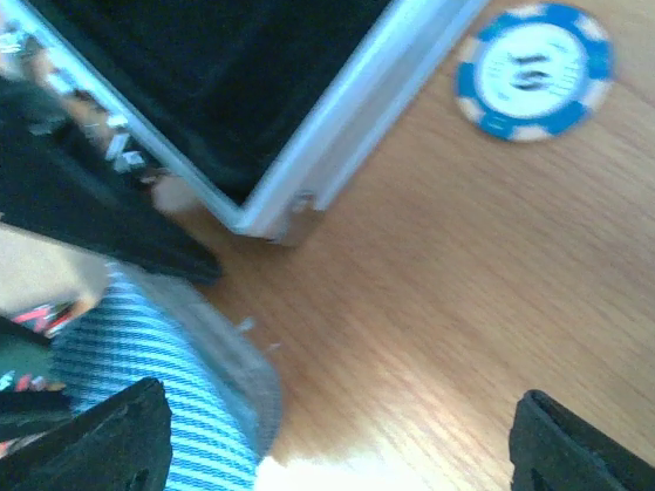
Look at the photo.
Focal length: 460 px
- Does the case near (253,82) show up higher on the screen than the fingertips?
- yes
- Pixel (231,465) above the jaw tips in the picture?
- no
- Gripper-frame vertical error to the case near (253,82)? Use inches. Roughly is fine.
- 2 in up
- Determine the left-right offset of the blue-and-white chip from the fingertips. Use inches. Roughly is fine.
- 2 in to the right
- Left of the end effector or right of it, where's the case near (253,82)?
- left
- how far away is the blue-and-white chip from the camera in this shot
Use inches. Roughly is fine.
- 5 in
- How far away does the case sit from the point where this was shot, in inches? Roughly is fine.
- 6 in
